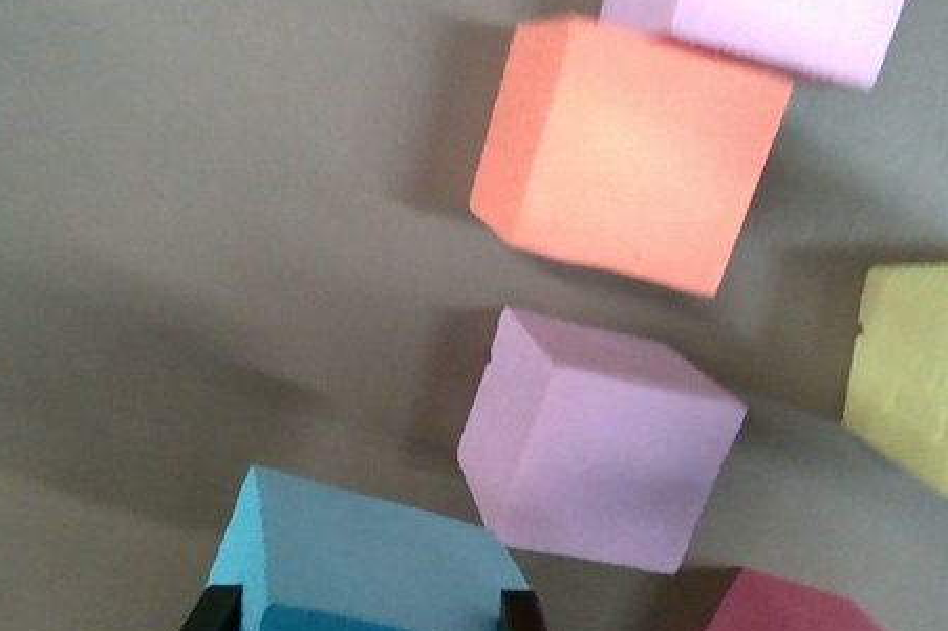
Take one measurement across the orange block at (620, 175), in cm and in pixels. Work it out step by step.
Real span ≈ 5.9 cm
Edge pixels: (595, 266), (659, 40)
Apparent span = √((659 − 595)² + (266 − 40)²) = 235 px
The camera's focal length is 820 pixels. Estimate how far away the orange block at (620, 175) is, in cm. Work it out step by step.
Depth = focal length × real span / apparent span = 820 × 5.9 / 235 = 20.6 cm
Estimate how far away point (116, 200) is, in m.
0.26
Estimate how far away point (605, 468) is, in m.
0.24
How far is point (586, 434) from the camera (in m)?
0.24
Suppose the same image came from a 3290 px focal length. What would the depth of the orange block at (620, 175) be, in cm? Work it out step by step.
Depth = focal length × real span / apparent span = 3290 × 5.9 / 235 = 82.6 cm
